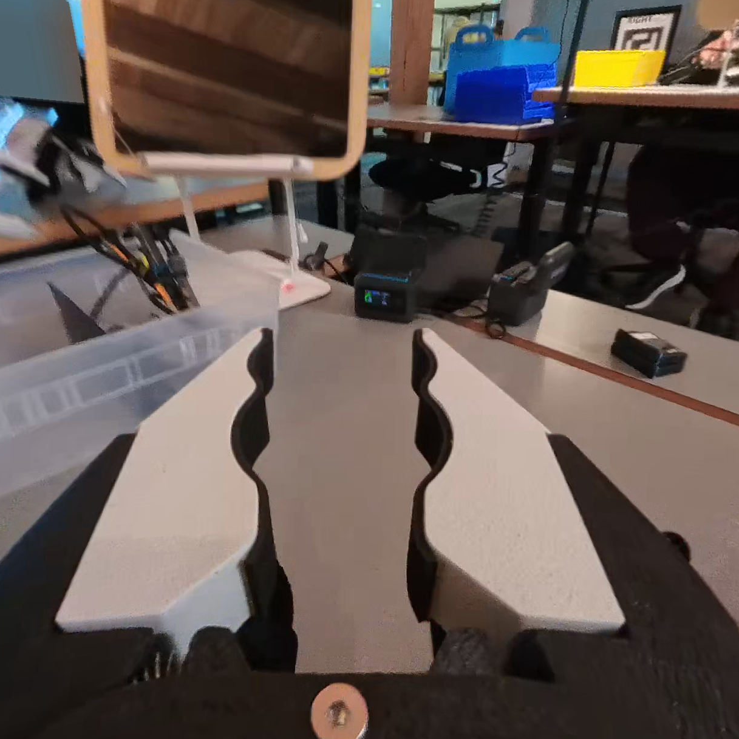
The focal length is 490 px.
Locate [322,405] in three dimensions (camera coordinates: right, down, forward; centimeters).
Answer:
(-4.5, 3.3, 44.4)

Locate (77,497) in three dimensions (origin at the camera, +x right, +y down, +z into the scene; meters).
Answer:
(-0.048, 0.021, 0.077)

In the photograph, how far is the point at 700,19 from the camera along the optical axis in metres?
1.325

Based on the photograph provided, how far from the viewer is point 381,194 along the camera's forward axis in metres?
2.969

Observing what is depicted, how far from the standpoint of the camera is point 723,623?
0.211 ft

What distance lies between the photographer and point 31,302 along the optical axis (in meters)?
0.468

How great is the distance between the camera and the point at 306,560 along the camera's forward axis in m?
0.304

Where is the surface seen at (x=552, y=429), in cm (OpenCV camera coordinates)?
(15.3, 5.2, 42.6)

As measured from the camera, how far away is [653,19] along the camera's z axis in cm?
212.5

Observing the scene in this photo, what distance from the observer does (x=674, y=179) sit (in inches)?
65.09

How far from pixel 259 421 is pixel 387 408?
34.5cm

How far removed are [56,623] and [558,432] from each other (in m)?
0.415

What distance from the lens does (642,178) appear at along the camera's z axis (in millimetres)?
1771

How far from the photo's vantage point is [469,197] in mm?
3154
